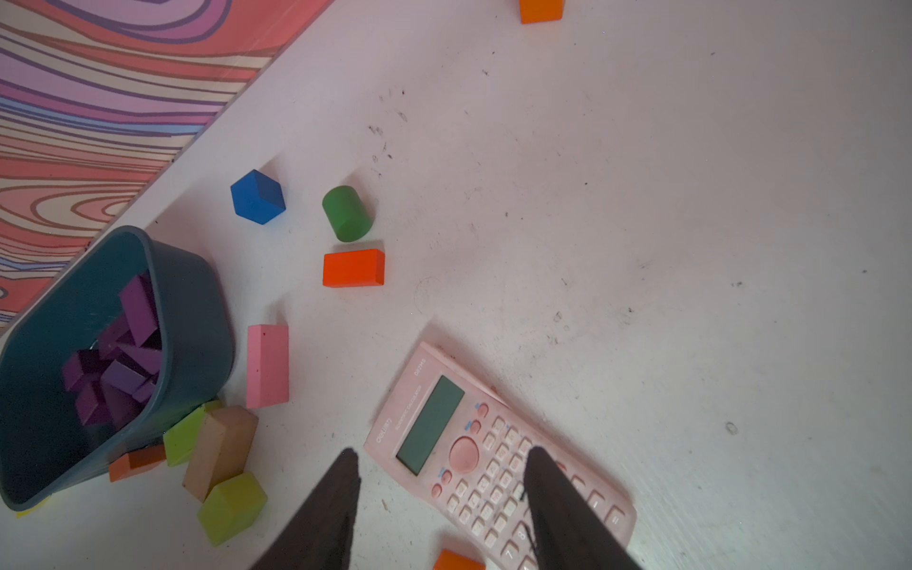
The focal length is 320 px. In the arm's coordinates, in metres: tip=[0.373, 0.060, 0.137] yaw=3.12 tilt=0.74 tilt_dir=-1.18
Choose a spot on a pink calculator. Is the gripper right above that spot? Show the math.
Pink calculator: at (497, 445)
Where the gripper would land: (505, 409)
Error right in the image ≈ -0.006 m
Error up in the image ≈ -0.020 m
Image right, in the arm's axes = (cos(yaw), sin(yaw)) = (cos(3.12), sin(3.12)) = (-1.000, 0.022)
Image up, in the arm's axes = (-sin(yaw), cos(yaw)) = (-0.022, -1.000)
Move = error right × image right + error up × image up = -0.006 × (-1.000, 0.022) + (-0.020) × (-0.022, -1.000) = (0.006, 0.020) m
Goal = tip + move = (0.373, 0.060) + (0.006, 0.020) = (0.379, 0.080) m
Length of the move = √(0.006² + 0.020²) = 0.021 m
Lined up (within 0.02 m)? 0.021 ≥ 0.02, so no
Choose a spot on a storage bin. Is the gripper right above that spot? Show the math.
Storage bin: at (193, 321)
Where the gripper would land: (505, 409)
Error right in the image ≈ -0.255 m
Error up in the image ≈ 0.054 m
Image right, in the arm's axes = (cos(yaw), sin(yaw)) = (cos(3.12), sin(3.12)) = (-1.000, 0.022)
Image up, in the arm's axes = (-sin(yaw), cos(yaw)) = (-0.022, -1.000)
Move = error right × image right + error up × image up = -0.255 × (-1.000, 0.022) + 0.054 × (-0.022, -1.000) = (0.254, -0.060) m
Goal = tip + move = (0.373, 0.060) + (0.254, -0.060) = (0.627, 0.000) m
Length of the move = √(0.254² + (-0.060)²) = 0.261 m
Lined up (within 0.02 m)? 0.261 ≥ 0.02, so no
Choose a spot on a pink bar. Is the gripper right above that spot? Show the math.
Pink bar: at (267, 364)
Where the gripper would land: (505, 409)
Error right in the image ≈ -0.189 m
Error up in the image ≈ 0.022 m
Image right, in the arm's axes = (cos(yaw), sin(yaw)) = (cos(3.12), sin(3.12)) = (-1.000, 0.022)
Image up, in the arm's axes = (-sin(yaw), cos(yaw)) = (-0.022, -1.000)
Move = error right × image right + error up × image up = -0.189 × (-1.000, 0.022) + 0.022 × (-0.022, -1.000) = (0.189, -0.026) m
Goal = tip + move = (0.373, 0.060) + (0.189, -0.026) = (0.562, 0.034) m
Length of the move = √(0.189² + (-0.026)²) = 0.191 m
Lined up (within 0.02 m)? 0.191 ≥ 0.02, so no
